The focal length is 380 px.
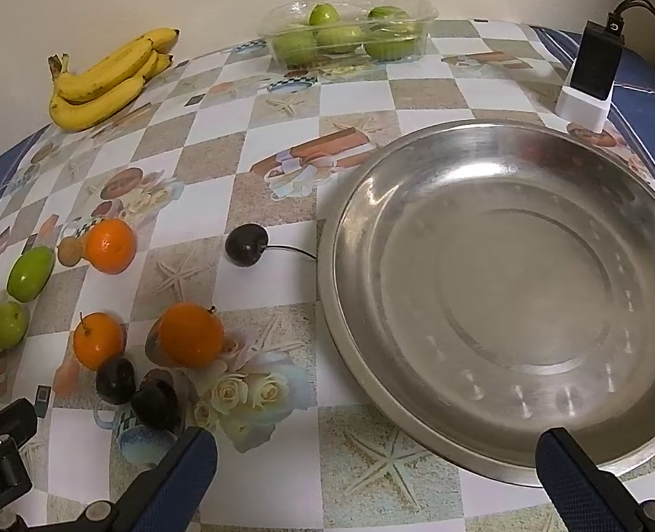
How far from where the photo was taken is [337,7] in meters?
0.40

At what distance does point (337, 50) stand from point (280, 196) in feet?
0.69

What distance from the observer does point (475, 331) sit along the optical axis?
188 millimetres

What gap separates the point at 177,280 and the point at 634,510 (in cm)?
26.3

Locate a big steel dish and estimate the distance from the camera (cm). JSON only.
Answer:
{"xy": [518, 292], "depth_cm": 19.6}

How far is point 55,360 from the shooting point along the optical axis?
229 millimetres

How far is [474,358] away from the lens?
18.0 cm

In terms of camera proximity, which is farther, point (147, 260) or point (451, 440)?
point (147, 260)

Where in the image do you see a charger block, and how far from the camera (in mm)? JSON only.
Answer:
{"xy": [591, 74], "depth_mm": 243}

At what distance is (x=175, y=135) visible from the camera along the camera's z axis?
1.154 ft

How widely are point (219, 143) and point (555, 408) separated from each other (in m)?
0.33

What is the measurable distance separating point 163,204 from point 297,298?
0.522 feet

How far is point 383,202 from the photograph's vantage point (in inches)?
9.06

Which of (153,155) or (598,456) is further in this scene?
(153,155)

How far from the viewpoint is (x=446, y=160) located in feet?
0.80

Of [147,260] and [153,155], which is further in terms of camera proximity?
[153,155]

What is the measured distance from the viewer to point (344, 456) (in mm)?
164

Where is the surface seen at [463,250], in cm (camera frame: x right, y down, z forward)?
(8.1, -1.0, 21.7)

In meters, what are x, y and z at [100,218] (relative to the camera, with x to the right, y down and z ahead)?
(-0.211, -0.051, 0.306)
